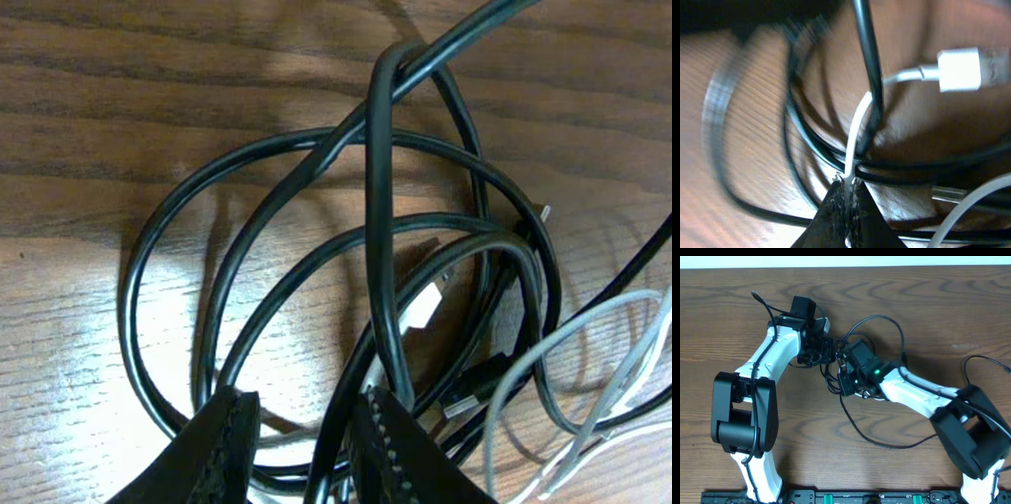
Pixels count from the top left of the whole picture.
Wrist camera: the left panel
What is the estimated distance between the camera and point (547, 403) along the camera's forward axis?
196 millimetres

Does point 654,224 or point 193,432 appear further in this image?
point 654,224

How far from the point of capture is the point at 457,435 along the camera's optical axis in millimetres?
185

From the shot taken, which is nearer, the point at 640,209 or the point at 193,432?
the point at 193,432

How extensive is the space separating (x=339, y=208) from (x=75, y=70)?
2.98 inches

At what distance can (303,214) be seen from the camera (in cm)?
13.2

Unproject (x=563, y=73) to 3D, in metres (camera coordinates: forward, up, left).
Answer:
(0.156, 0.060, -0.076)

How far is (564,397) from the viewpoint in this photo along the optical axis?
21.2 centimetres

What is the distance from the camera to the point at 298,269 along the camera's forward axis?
0.430ft

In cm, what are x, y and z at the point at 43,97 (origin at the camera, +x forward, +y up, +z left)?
(9.7, 3.5, 6.6)

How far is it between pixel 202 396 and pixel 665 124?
0.199m

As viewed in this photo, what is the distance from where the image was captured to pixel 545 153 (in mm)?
163

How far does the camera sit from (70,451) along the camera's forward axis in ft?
0.403

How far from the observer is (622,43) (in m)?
0.163

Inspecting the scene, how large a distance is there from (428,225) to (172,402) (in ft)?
0.307

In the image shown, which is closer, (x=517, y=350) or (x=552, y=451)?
(x=517, y=350)

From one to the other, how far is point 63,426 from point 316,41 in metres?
0.125
